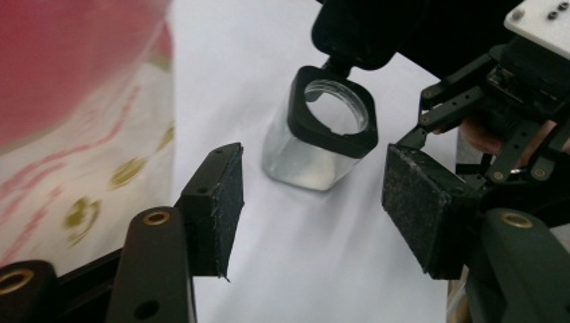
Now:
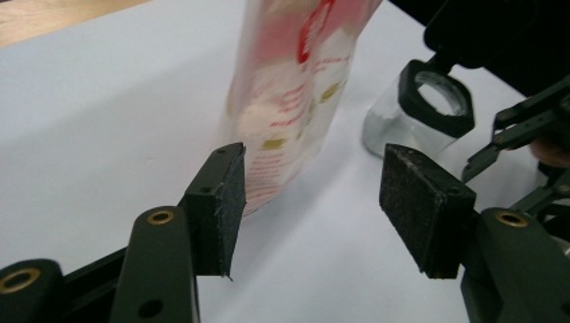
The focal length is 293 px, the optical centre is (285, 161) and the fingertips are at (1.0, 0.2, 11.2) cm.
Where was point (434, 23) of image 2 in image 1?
[322, 19]
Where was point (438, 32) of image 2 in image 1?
[329, 31]
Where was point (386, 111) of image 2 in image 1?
[281, 131]
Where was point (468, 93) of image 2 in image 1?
[371, 100]
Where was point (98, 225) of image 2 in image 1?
out of view
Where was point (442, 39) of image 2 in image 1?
[335, 38]
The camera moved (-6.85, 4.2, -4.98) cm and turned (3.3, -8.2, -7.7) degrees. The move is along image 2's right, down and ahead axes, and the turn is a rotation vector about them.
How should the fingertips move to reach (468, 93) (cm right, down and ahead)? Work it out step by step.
In image 1: (371, 100)
Lens distortion: small
With the camera's turn undone = (371, 100) rotated by (-3.3, 8.2, 7.7) degrees = (424, 130)
Disparity in x = 424 - 468 = -44 px
Pixels from centre = 424 - 285 = 139 px
Depth = (focal length * move right - pixels from centre * move ahead) / disparity = (293 * (-6.85) - 139 * (-4.98)) / (-44) = (-2007.05 - (-692.22)) / (-44) = -1314.83 / (-44) = 29.9 cm
Right of the camera ~ 18.9 cm
Down from the camera ~ -7.1 cm
From the fingertips = (right, down, depth) - fingertips = (18.9, -7.1, 29.9) - (1.0, 0.2, 11.2) = (17.9, -7.3, 18.7) cm
Would the fingertips close on that exact spot? no
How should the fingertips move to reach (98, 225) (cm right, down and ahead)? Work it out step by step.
In image 1: out of view, so can't triangulate
Depth ~ 20.1 cm
Right of the camera = (x - centre x) * depth / focal length = (98 - 285) * 20.1 / 293 = -12.8 cm
Down from the camera = (y - centre y) * depth / focal length = (225 - 161) * 20.1 / 293 = 4.4 cm
From the fingertips = (right, down, depth) - fingertips = (-12.8, 4.4, 20.1) - (1.0, 0.2, 11.2) = (-13.8, 4.2, 8.9) cm
Would the fingertips close on that exact spot? no
